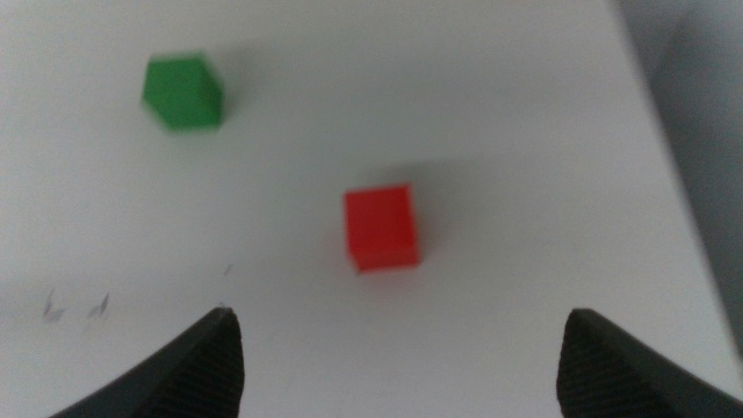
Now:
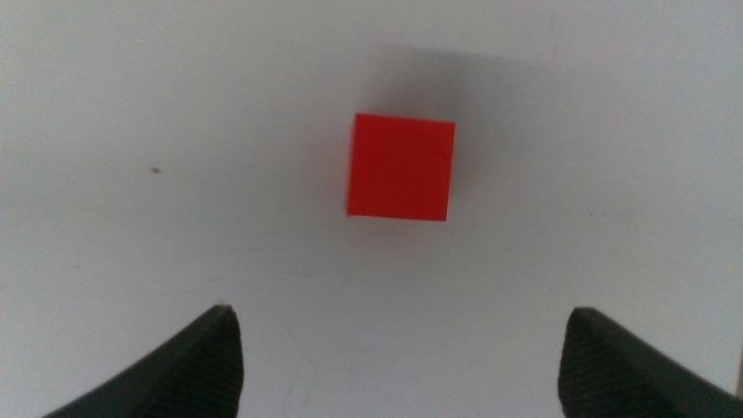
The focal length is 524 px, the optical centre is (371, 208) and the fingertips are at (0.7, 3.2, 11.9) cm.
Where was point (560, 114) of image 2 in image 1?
[497, 184]
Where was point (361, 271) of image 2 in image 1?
[376, 314]
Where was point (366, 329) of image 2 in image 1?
[389, 359]
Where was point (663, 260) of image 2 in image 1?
[620, 268]
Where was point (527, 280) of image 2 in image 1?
[510, 301]
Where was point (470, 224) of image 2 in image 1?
[453, 266]
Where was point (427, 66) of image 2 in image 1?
[395, 173]
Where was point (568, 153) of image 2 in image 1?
[512, 207]
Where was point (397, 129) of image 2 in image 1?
[371, 194]
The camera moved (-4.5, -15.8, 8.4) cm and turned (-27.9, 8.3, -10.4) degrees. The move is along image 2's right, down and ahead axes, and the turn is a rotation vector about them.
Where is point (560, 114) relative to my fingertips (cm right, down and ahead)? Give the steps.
Match in image 1: (497, 184)
Lens distortion: small
Without the rotation = (497, 184) rotated by (27.9, -8.3, 10.4) degrees = (458, -74)
Parallax in y = -74 - 114 = -188 px
Pixels from centre = -74 - 208 = -282 px
Depth = (focal length * move down - pixels from centre * move ahead) / parallax = (524 * (-15.8) - (-282) * 8.4) / (-188) = (-8279.2 - (-2368.8)) / (-188) = -5910.4 / (-188) = 31.4 cm
Right of the camera = (x - centre x) * depth / focal length = (560 - 371) * 31.4 / 524 = 11.3 cm
Down from the camera = (y - centre y) * depth / focal length = (114 - 208) * 31.4 / 524 = -5.6 cm
Offset = (right, down, depth) - fingertips = (11.3, -5.6, 31.4) - (0.7, 3.2, 11.9) = (10.6, -8.8, 19.5) cm
Between the fingers? no
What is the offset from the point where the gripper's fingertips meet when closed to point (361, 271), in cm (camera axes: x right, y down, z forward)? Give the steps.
Match in image 1: (376, 314)
Lens distortion: small
Without the rotation = (376, 314) rotated by (27.9, -8.3, 10.4) degrees = (302, 46)
Parallax in y = 46 - 271 = -225 px
Pixels from centre = 46 - 208 = -162 px
Depth = (focal length * move down - pixels from centre * move ahead) / parallax = (524 * (-15.8) - (-162) * 8.4) / (-225) = (-8279.2 - (-1360.8)) / (-225) = -6918.4 / (-225) = 30.7 cm
Right of the camera = (x - centre x) * depth / focal length = (361 - 371) * 30.7 / 524 = -0.6 cm
Down from the camera = (y - centre y) * depth / focal length = (271 - 208) * 30.7 / 524 = 3.7 cm
Offset = (right, down, depth) - fingertips = (-0.6, 3.7, 30.7) - (0.7, 3.2, 11.9) = (-1.3, 0.5, 18.8) cm
Between the fingers? no
